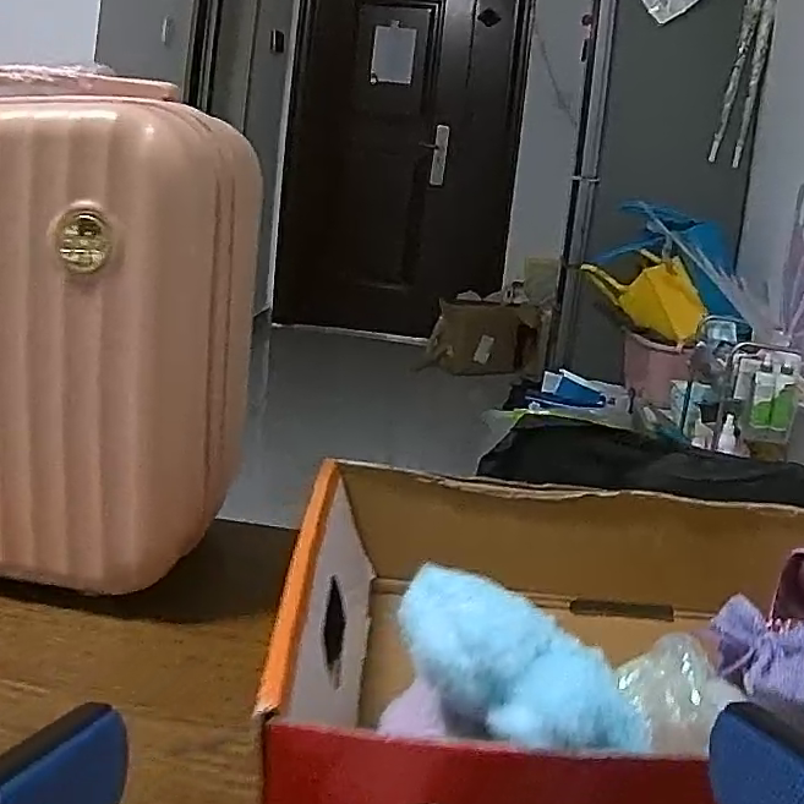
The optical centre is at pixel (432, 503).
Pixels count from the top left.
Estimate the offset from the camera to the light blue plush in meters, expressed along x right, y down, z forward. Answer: 0.021, 0.049, 0.256
